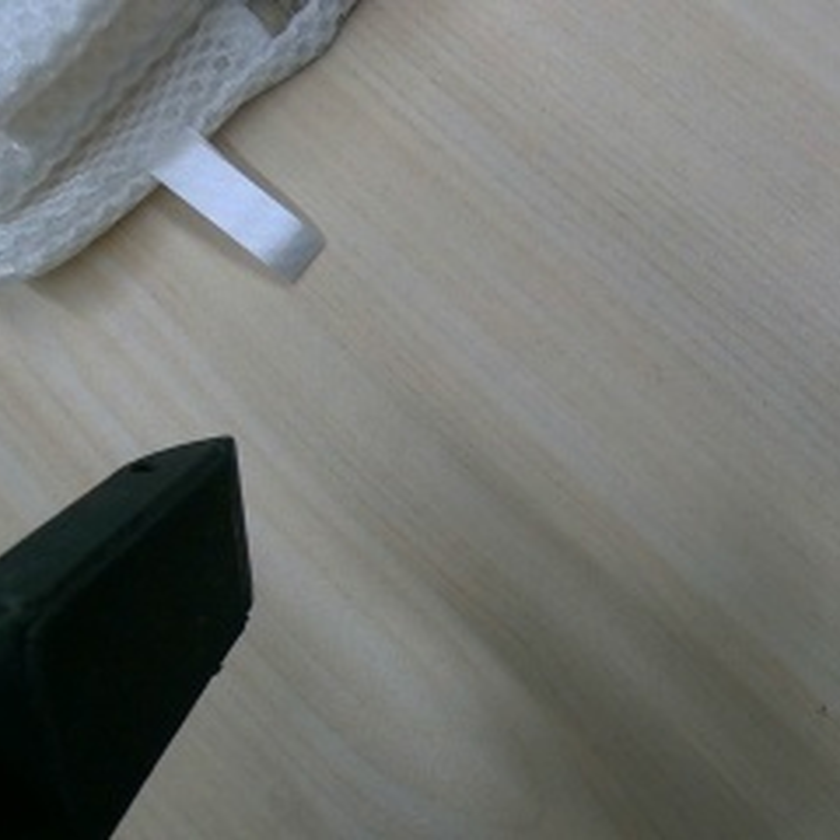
### How wide should I open the fingers to get around the small tag located at (197, 173)? No need to be exact.
0.01 m.

### how long is the thing, the small tag located at (197, 173)
No need to be exact.
0.03 m.

### How far does the camera sit from the cloth located at (15, 106)? No need to be exact.
0.12 m.

